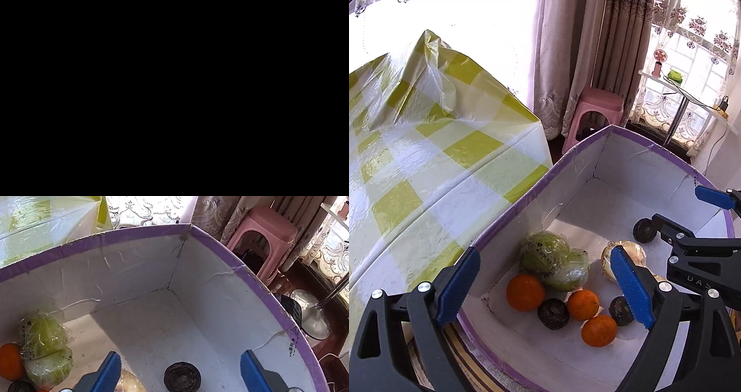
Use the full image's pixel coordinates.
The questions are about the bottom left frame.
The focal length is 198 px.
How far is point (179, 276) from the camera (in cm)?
26.6
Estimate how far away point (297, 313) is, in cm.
114.9
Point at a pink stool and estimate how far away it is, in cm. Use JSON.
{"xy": [272, 221], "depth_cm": 88.3}
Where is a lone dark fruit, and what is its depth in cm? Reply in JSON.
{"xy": [182, 378], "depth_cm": 19.9}
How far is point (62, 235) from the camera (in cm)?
15.9
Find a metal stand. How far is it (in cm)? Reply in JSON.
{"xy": [311, 314], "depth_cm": 119.0}
